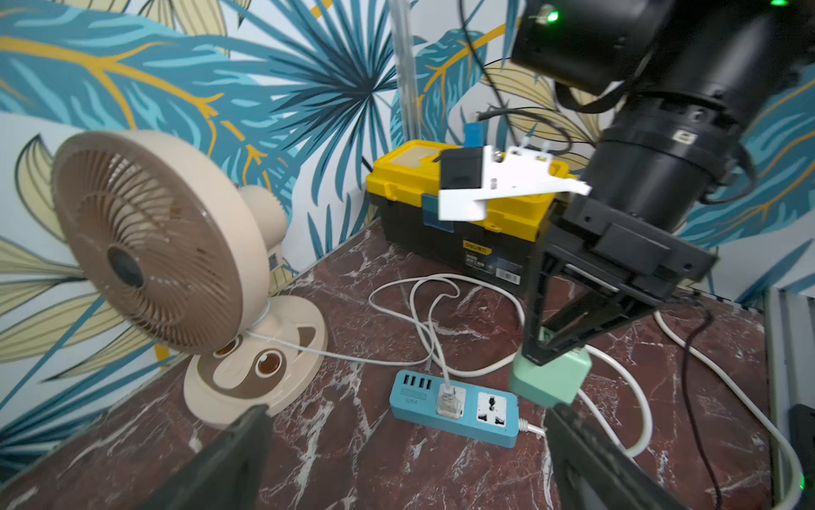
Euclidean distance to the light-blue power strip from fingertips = 306 mm
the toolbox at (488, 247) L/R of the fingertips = right
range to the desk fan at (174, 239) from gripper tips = 274 mm
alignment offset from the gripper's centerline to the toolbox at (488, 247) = right 138 mm; down 120 mm
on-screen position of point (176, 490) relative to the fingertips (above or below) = below
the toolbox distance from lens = 482 mm
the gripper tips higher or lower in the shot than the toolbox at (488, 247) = lower
